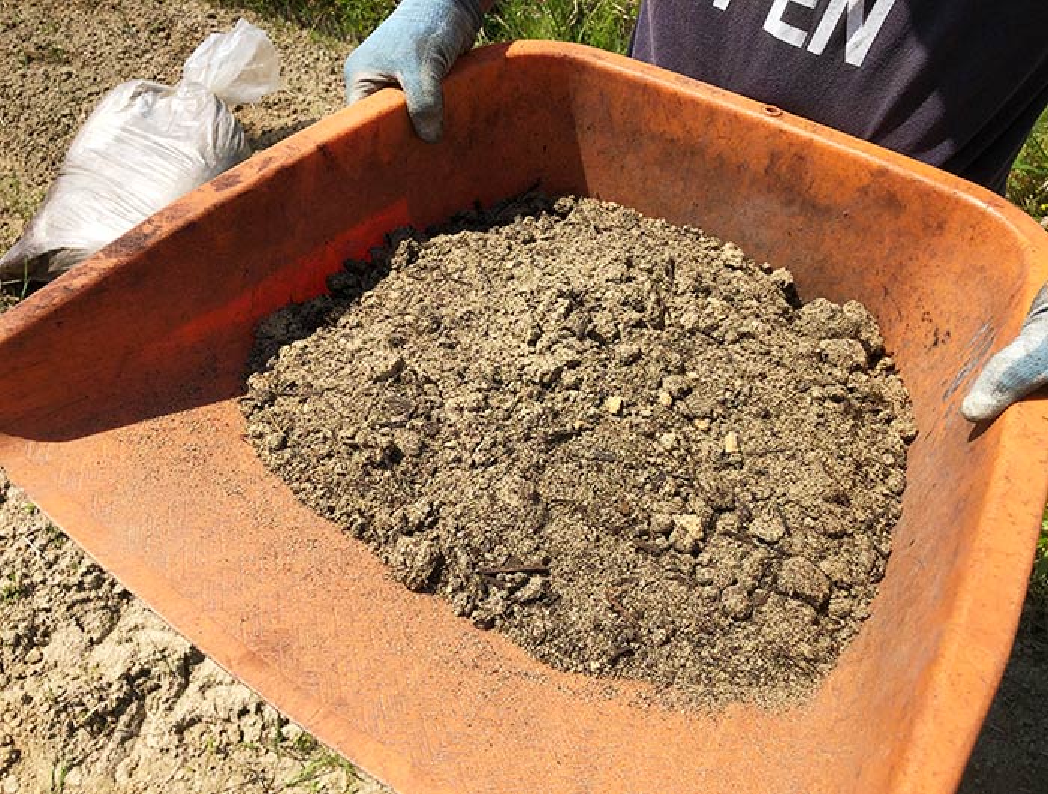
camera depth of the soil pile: 73.7 cm
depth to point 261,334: 79.2 cm
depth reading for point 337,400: 75.8 cm
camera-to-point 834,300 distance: 82.0 cm
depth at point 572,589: 70.2 cm
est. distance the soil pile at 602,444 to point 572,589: 9.1 cm
